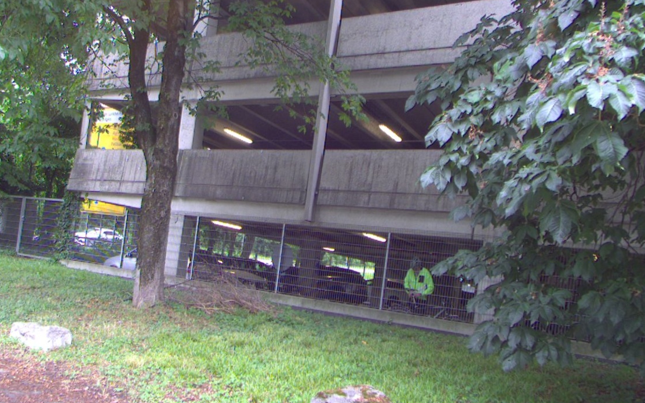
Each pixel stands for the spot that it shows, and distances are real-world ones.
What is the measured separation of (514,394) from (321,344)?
2.37m

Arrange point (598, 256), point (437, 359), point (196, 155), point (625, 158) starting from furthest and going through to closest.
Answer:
1. point (196, 155)
2. point (437, 359)
3. point (598, 256)
4. point (625, 158)

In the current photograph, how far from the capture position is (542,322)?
4981 millimetres

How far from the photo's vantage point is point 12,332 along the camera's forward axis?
6599 millimetres

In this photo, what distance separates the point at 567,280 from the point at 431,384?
67.2 inches

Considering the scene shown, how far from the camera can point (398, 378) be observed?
606cm

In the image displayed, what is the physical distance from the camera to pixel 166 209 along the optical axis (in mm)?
8737

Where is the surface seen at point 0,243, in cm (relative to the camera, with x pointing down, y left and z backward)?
(151, 1245, -2106)

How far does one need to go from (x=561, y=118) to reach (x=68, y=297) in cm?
879

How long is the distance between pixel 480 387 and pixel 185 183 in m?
10.0

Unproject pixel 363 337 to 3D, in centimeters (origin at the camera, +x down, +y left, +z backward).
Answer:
(196, -60, -848)

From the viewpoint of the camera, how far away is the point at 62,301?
28.8 ft

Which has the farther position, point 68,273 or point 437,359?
point 68,273

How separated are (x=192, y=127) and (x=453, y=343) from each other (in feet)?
28.7

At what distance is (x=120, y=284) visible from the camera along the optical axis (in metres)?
12.6

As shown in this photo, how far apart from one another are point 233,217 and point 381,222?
3.75 metres

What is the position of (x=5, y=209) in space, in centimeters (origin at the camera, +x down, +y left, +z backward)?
(29, 1281, -2210)

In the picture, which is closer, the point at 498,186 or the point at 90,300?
the point at 498,186

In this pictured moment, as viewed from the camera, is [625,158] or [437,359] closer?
[625,158]

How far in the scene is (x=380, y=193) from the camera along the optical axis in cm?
1200

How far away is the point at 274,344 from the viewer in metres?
7.02

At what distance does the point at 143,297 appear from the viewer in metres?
8.49

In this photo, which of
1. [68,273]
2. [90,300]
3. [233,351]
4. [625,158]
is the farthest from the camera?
[68,273]
